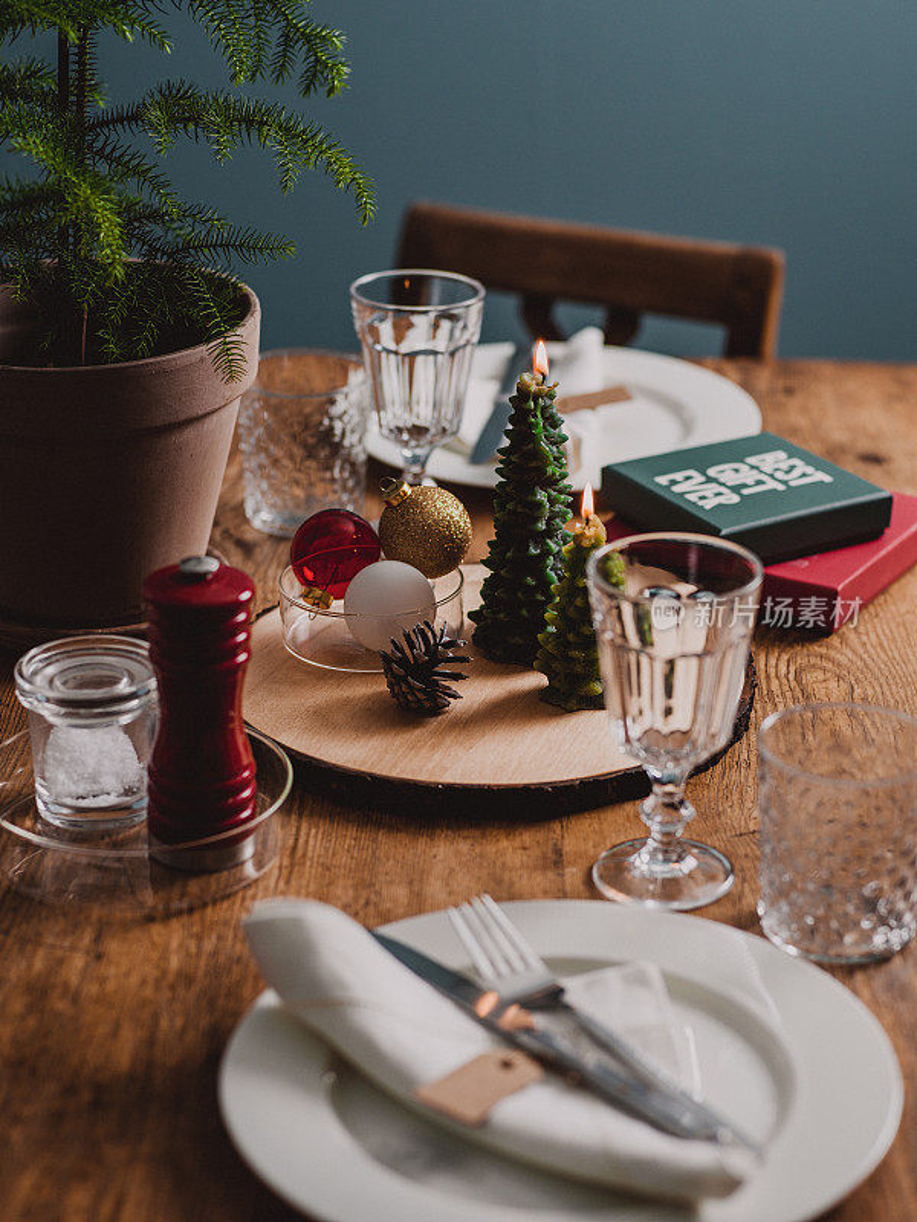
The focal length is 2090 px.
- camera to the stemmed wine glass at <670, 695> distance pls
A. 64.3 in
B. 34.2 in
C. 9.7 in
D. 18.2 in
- B
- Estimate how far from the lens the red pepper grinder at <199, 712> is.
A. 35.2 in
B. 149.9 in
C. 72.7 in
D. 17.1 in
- A
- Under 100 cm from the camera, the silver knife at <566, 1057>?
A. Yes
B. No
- A
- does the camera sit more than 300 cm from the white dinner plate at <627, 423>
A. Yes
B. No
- B
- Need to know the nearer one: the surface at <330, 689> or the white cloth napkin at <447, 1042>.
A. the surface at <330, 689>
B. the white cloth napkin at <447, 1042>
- B
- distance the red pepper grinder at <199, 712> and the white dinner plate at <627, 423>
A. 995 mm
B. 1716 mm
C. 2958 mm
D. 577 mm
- D
